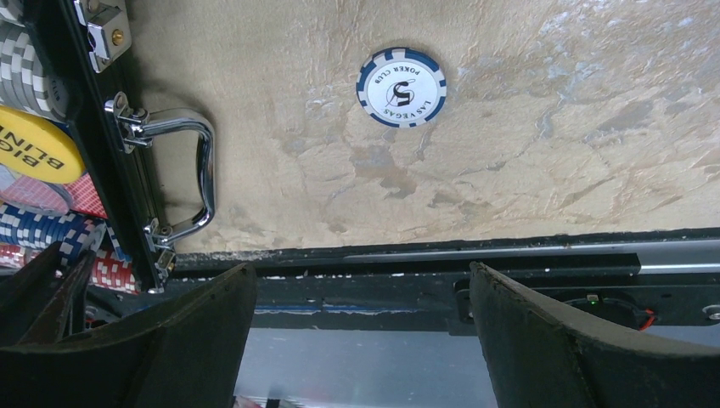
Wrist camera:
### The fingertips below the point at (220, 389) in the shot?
No.

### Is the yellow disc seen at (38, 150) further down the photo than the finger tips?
No.

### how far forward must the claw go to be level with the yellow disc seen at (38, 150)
The yellow disc seen at (38, 150) is 5.9 cm ahead.

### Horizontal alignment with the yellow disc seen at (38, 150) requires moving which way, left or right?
Left, that's it.

